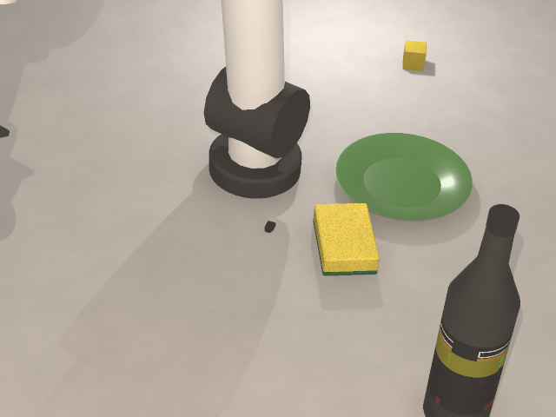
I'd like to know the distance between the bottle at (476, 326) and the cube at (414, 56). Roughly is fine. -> approximately 0.8 m
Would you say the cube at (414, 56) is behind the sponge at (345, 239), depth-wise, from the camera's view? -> yep
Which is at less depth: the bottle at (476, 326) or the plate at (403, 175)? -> the bottle
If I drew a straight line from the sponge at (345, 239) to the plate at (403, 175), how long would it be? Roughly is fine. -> approximately 0.2 m
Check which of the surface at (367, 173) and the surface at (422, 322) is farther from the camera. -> the surface at (367, 173)
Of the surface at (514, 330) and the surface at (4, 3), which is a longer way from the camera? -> the surface at (514, 330)
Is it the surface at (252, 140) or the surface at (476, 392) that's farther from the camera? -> the surface at (252, 140)
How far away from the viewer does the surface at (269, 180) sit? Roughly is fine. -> approximately 1.5 m
